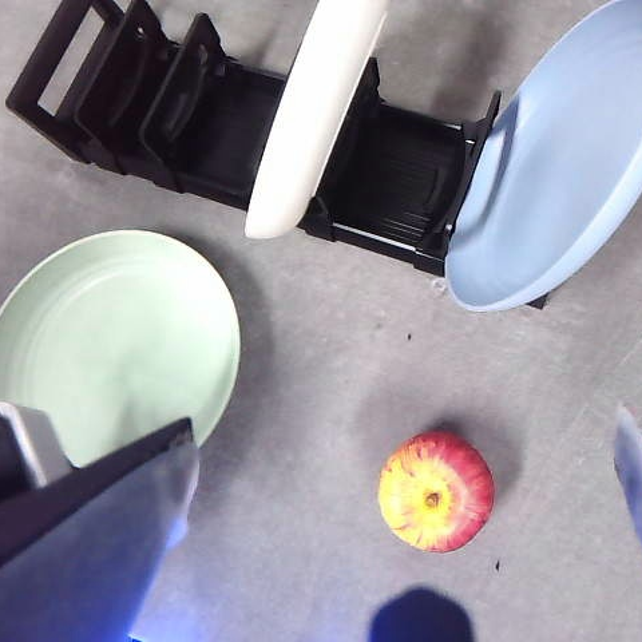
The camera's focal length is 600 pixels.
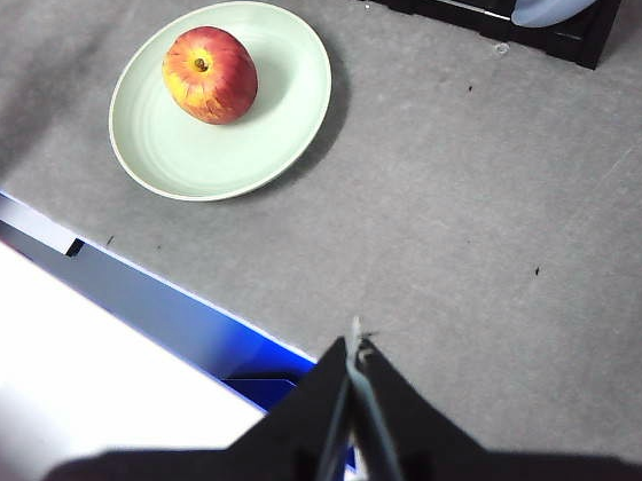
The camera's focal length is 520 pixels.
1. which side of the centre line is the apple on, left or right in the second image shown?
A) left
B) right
A)
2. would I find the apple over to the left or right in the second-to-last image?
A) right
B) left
A)
